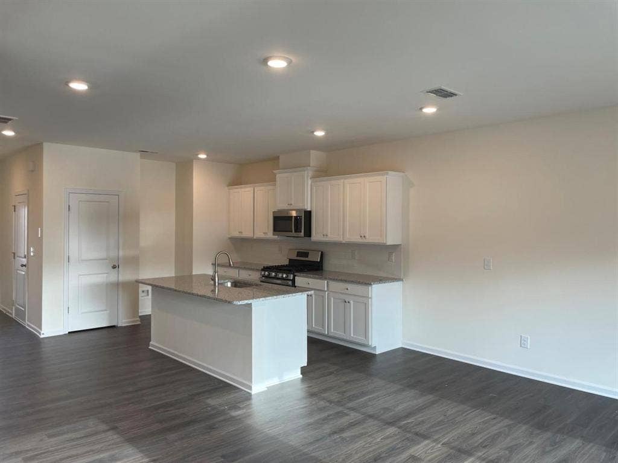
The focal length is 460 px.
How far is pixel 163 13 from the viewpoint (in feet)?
7.52

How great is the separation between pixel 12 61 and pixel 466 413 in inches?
164

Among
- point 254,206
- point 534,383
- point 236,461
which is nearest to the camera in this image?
point 236,461

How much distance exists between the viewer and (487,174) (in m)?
4.87

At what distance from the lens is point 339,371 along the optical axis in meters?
4.73

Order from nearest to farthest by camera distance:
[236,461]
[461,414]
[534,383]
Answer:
1. [236,461]
2. [461,414]
3. [534,383]

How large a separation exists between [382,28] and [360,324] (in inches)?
145

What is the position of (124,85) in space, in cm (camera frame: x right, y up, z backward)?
(-141, 112, -348)

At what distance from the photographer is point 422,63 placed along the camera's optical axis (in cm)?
298

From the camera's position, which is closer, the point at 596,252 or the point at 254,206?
the point at 596,252

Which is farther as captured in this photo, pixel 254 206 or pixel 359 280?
pixel 254 206

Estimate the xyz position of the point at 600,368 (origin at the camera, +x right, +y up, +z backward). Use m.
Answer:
(2.61, -1.23, -4.08)

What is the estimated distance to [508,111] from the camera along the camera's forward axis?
4.23 meters

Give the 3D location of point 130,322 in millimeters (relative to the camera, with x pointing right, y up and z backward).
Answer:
(-2715, -1374, -6914)

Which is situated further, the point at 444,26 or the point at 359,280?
the point at 359,280

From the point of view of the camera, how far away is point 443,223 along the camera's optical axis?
524cm

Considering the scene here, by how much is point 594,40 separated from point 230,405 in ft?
11.8

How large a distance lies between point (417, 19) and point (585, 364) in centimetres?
354

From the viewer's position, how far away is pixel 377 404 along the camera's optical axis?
3838mm

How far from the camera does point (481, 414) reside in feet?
12.0

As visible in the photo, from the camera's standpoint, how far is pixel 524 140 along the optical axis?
4582 mm

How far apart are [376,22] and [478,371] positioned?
12.2 feet

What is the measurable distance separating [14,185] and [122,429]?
5482 mm
